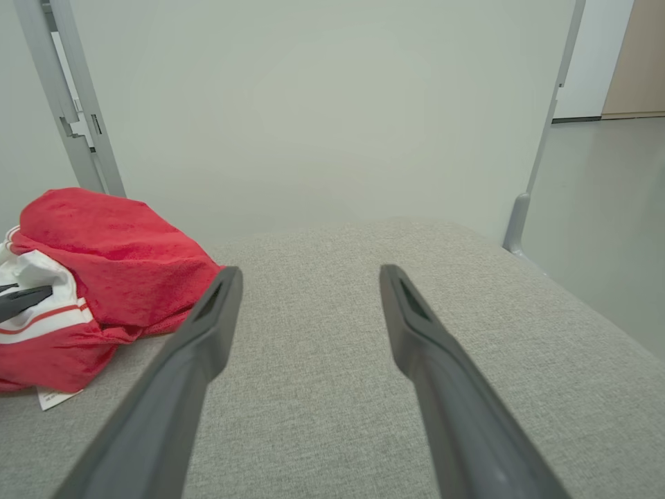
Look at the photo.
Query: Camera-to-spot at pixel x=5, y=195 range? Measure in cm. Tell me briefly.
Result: The camera is 59 cm from the spot at pixel x=5, y=195.
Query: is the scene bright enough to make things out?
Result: Yes, it's evenly lit and easy to see.
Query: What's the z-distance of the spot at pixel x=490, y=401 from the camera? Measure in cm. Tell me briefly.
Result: The depth is 7 cm.
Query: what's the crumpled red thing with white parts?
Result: It looks like a bunched-up piece of clothing or cloth.
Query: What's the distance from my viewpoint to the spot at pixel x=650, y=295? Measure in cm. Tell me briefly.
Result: Close to 120 cm.
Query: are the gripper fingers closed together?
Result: No, they're open with a wide gap between them.
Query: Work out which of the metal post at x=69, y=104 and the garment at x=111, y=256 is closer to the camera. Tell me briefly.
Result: It's the garment.
